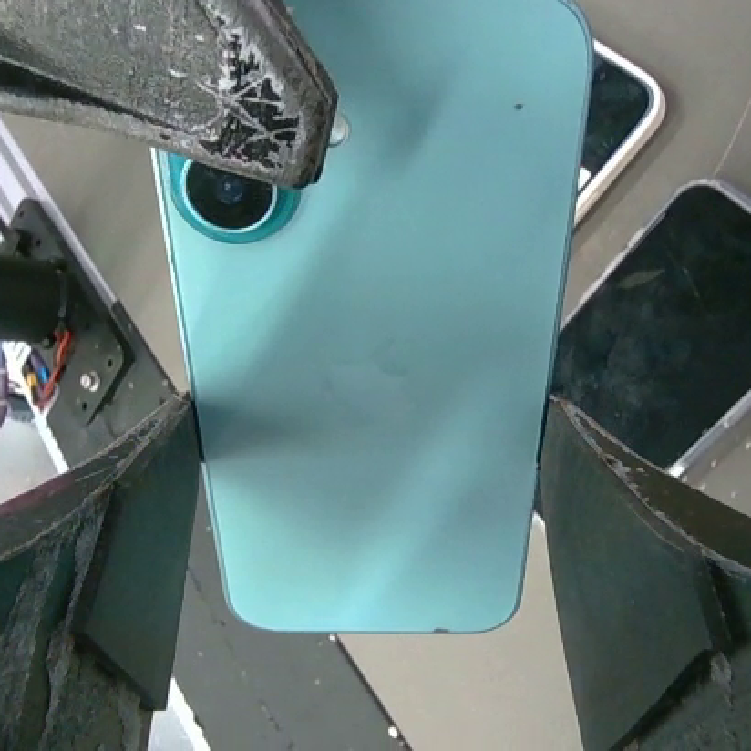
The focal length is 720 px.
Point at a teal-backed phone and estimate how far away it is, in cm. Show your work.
Pixel: (378, 349)
Opposite edges: (178, 299), (560, 312)
Size in pixels = √((560 - 178)² + (312 - 299)²) = 382 px
Real size ≈ 6.9 cm
Distance = focal length × real size / size in pixels = 720 × 6.9 / 382 = 13.0 cm
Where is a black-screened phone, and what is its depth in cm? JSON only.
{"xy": [695, 323], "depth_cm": 27.0}
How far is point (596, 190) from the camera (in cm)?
29.6
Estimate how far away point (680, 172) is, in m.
0.288
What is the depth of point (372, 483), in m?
0.148
